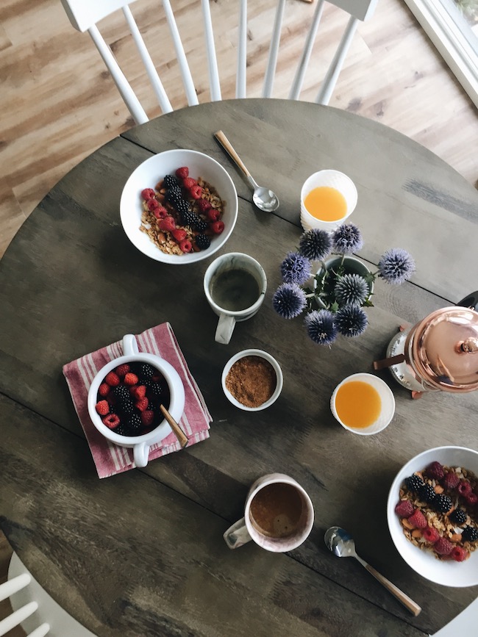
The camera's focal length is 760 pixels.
**Question:** Estimate how far from the lens the white bowl with granola at column 179, row 207 is. Report lengths in m. A rough figure will do.
**Answer:** 1.05 m

**Question:** how far away is the breakfast bowl of berries at column 136, row 400 from the camera in this shot
Report lengths in m. A rough figure will do.
**Answer:** 0.97 m

**Question:** How far apart are the silver teaspoon at column 348, row 551 and the breakfast bowl of berries at column 136, row 400 in real space, point to point (m)? A rough figure will do.
**Answer:** 0.34 m

**Question:** What is the distance between the camera and pixel column 151, row 247 (m)? A rough figure will do.
**Answer:** 1.05 m

**Question:** Depth of the flower arrangement from the viewer (m)? A rough figure will do.
**Answer:** 0.95 m

**Question:** Depth to the silver teaspoon at column 348, row 551, please. Report lengths in m. A rough figure will do.
**Answer:** 1.00 m

**Question:** Please verify whether the lens is less than 3 m from the striped linen napkin at column 103, row 356. Write 1 for yes and 0 for no.
**Answer:** 1

**Question:** Depth estimate for pixel column 29, row 415, please. Report lengths in m. A rough figure will do.
**Answer:** 1.03 m

